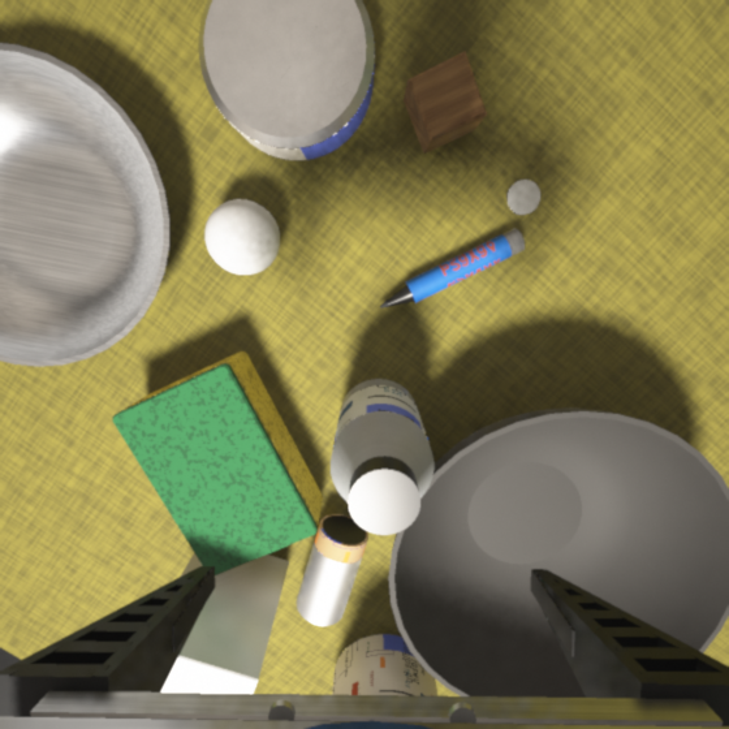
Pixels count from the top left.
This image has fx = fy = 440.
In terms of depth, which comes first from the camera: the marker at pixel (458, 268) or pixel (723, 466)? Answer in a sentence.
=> From the camera's viewpoint, the closer of the marker at pixel (458, 268) and pixel (723, 466) is the marker at pixel (458, 268).
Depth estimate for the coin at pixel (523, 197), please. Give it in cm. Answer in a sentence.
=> The distance between the lens and the coin at pixel (523, 197) is 25.4 centimeters.
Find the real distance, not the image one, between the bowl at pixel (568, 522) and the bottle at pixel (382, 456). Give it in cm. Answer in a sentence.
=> The bowl at pixel (568, 522) and the bottle at pixel (382, 456) sit about 18.0 centimeters from each other.
